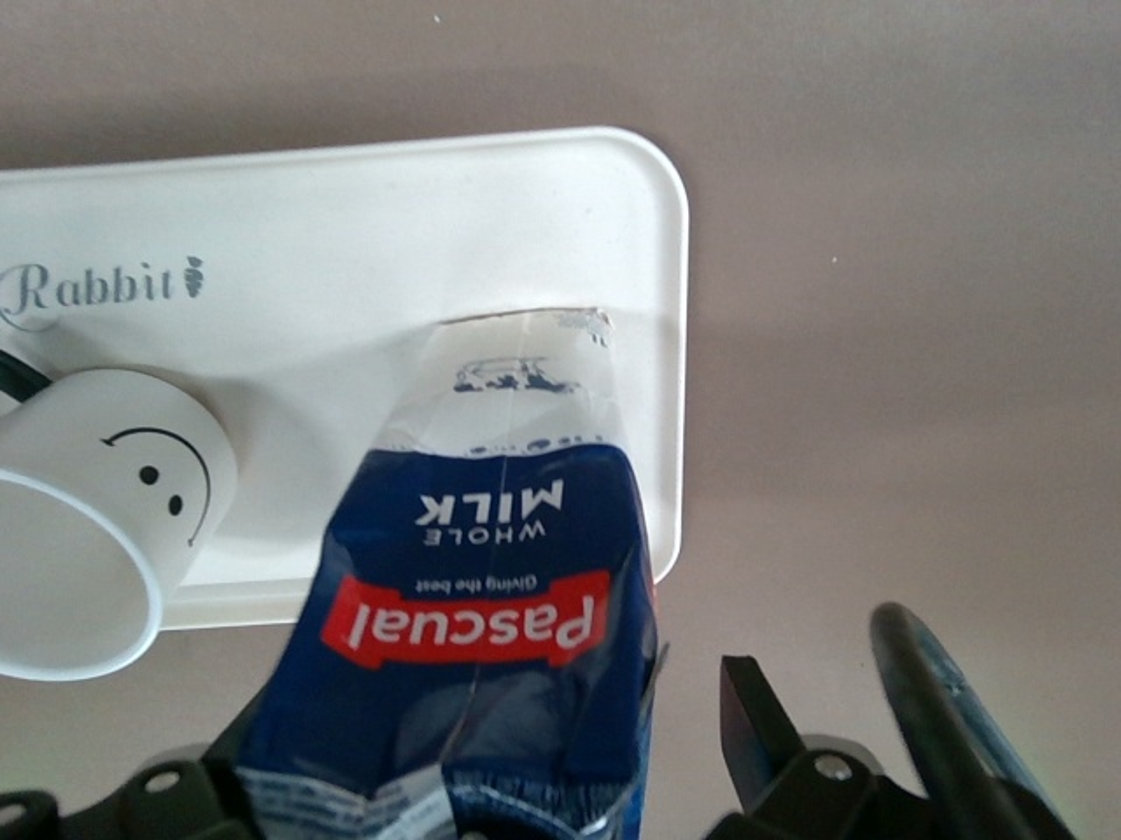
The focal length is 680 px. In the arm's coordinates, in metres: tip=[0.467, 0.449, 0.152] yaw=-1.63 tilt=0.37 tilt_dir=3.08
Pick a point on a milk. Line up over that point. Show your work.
Milk: at (482, 578)
Spot straight below the gripper: (536, 397)
Gap right in the picture ~ -0.005 m
Gap up in the picture ~ 0.046 m (measured parallel to the ground, though from here the point appears below the landing spot)
Picture right, in the arm's axes = (cos(yaw), sin(yaw)) = (cos(-1.63), sin(-1.63)) = (-0.059, -0.998)
Picture up, in the arm's axes = (-sin(yaw), cos(yaw)) = (0.998, -0.059)
Move = gap right * picture right + gap up * picture up = -0.005 * (-0.059, -0.998) + 0.046 * (0.998, -0.059) = (0.046, 0.002) m
New position = tip + move = (0.467, 0.449) + (0.046, 0.002) = (0.513, 0.451) m
Distance to move = sqrt(0.046**2 + 0.002**2) = 0.046 m
Lined up before moving (within 0.02 m)? 0.046 >= 0.02, so no
